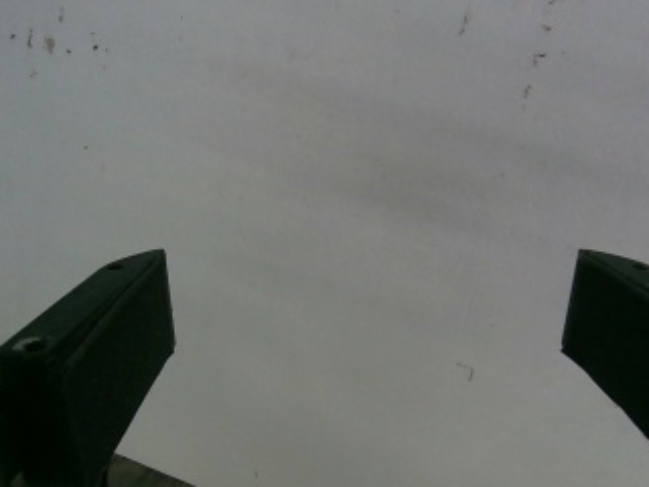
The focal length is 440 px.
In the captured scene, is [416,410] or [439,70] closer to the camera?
[439,70]

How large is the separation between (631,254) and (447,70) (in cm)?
9.2

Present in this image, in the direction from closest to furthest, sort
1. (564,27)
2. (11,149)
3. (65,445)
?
(65,445) → (564,27) → (11,149)

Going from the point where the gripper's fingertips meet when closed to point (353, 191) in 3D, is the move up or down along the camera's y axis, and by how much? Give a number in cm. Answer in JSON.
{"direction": "up", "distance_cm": 2.6}

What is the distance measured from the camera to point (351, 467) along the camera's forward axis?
192 mm

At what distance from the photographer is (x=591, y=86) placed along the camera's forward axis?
14.7 cm

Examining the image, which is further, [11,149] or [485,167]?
[11,149]

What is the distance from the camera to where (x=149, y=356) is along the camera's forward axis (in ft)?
0.284

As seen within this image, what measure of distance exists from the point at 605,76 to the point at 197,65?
149mm

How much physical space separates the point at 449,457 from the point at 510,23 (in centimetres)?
16.7

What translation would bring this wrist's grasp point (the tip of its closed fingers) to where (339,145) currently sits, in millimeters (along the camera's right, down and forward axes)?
(-3, -44, 57)

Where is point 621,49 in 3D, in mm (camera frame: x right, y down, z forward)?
(98, -64, 143)

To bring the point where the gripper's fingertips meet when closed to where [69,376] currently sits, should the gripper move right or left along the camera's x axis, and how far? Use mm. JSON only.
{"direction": "left", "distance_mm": 44}

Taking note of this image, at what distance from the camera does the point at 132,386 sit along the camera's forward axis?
0.079 metres

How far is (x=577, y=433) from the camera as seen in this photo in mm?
168

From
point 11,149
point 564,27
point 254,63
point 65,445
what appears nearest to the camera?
point 65,445

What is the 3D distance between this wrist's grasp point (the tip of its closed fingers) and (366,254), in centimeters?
6.2

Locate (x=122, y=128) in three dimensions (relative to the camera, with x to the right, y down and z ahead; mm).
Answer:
(-87, -49, 189)

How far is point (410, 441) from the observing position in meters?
0.184

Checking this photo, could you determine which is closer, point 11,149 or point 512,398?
point 512,398

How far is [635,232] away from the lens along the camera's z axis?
0.498ft

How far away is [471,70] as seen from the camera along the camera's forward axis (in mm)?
154

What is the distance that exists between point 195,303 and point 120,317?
124 mm

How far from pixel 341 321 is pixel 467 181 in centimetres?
7.4

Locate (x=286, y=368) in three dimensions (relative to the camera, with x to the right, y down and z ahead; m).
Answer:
(-0.016, 0.054, 0.191)

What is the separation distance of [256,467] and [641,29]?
0.228m

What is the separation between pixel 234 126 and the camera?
177 mm
